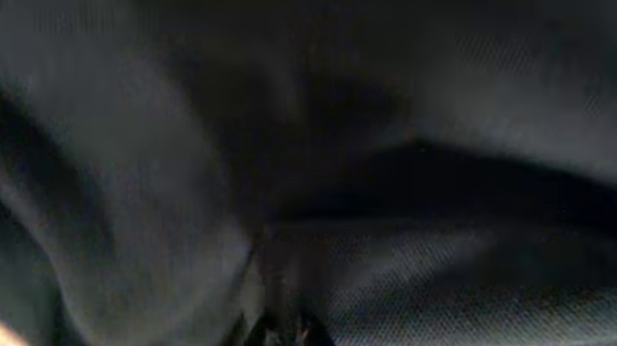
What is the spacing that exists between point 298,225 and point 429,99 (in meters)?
0.042

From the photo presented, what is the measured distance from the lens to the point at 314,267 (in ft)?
0.341

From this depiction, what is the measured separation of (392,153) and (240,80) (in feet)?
0.122

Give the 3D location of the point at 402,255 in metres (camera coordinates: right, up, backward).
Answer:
(0.023, -0.020, -0.105)

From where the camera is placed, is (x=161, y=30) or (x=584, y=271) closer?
(x=161, y=30)

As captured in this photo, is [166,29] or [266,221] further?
[266,221]

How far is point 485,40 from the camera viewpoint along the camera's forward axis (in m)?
0.084

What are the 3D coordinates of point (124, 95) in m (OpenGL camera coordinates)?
(-0.040, 0.017, -0.091)

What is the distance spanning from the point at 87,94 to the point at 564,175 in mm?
108

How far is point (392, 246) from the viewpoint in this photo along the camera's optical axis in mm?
105

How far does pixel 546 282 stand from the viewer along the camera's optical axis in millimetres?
105

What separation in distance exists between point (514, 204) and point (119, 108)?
0.309 feet

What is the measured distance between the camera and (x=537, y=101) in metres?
0.090

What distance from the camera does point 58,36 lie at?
84 millimetres

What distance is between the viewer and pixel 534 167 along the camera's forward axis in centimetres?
9.9

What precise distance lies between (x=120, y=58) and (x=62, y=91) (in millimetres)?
17

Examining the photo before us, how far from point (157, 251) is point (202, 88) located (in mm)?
46

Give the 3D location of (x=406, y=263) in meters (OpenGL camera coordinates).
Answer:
(0.024, -0.022, -0.105)

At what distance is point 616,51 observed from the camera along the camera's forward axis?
0.278ft

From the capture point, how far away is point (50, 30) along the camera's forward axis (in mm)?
83
